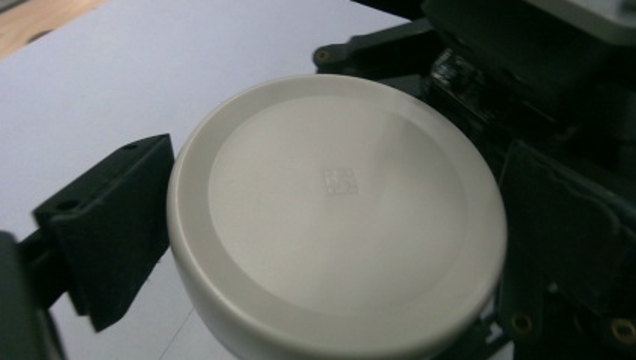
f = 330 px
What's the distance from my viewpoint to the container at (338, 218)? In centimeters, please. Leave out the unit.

7.2

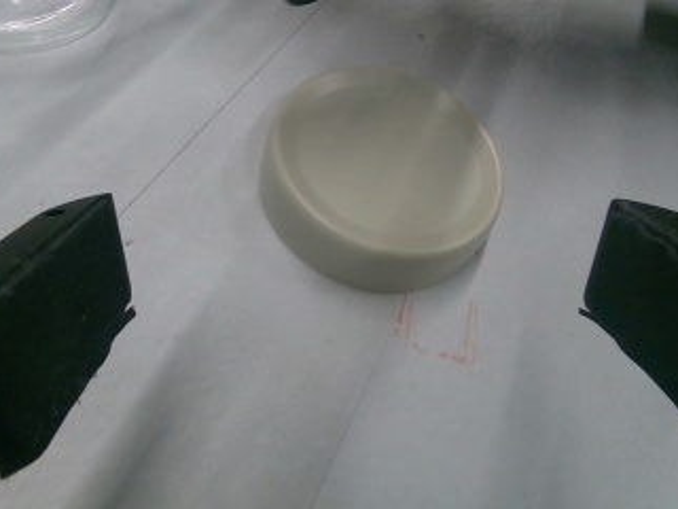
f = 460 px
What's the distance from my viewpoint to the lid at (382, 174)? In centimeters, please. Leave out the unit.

14.9

